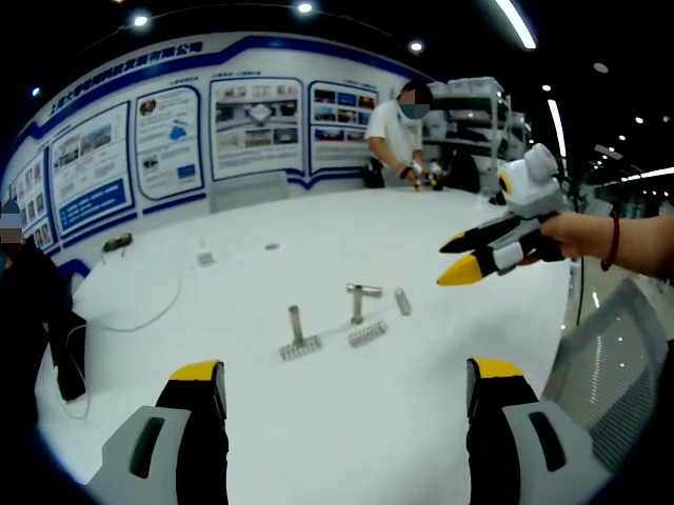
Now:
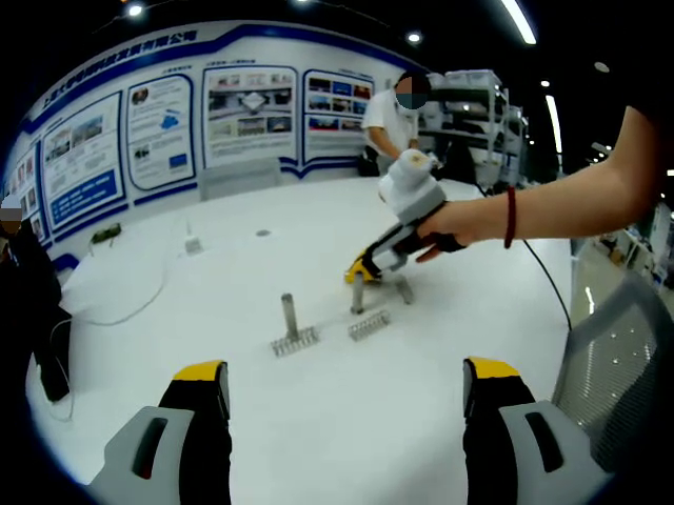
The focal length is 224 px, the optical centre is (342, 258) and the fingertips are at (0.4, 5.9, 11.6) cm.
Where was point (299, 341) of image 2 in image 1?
[304, 348]
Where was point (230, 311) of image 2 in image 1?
[240, 321]
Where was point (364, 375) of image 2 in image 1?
[362, 377]
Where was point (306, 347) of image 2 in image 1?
[311, 353]
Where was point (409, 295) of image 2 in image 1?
[406, 306]
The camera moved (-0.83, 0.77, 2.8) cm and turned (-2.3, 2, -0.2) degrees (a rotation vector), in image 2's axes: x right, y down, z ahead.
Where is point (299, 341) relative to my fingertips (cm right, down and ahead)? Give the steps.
In image 1: (304, 348)
Lens distortion: small
Corrected for the turn = (304, 348) rotated by (2.3, -2, 0.2) degrees = (296, 338)
Shift in x = 296 − 299 = -3 px, too small to triangulate
Estimated depth ≈ 23.2 cm
Right of the camera ≈ -4.7 cm
Down from the camera ≈ 9.3 cm
From the fingertips = (right, down, depth) − fingertips = (-4.7, 9.3, 23.2) − (0.4, 5.9, 11.6) = (-5.1, 3.4, 11.6) cm
Between the fingers? no
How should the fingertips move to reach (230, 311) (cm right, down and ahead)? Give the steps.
In image 1: (240, 321)
Lens distortion: too large to triangulate
Estimated depth ≈ 26.8 cm
Right of the camera ≈ -15.0 cm
Down from the camera ≈ 7.2 cm
From the fingertips = (right, down, depth) − fingertips = (-15.0, 7.2, 26.8) − (0.4, 5.9, 11.6) = (-15.4, 1.3, 15.2) cm
Between the fingers? no
